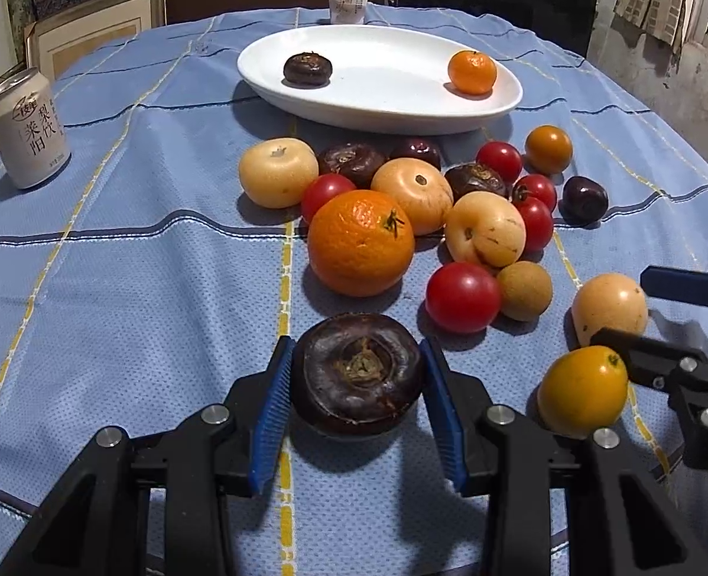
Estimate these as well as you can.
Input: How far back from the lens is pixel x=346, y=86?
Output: It's 28.7 cm away.
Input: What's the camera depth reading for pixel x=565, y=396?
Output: Its depth is about 11.2 cm.
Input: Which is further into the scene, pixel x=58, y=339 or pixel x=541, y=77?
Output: Pixel x=541, y=77 is the more distant one.
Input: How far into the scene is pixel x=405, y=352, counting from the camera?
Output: 10.9 cm.
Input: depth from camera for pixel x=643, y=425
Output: It's roughly 12.1 cm from the lens.
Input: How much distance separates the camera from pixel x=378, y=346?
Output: It's about 10.9 cm away.
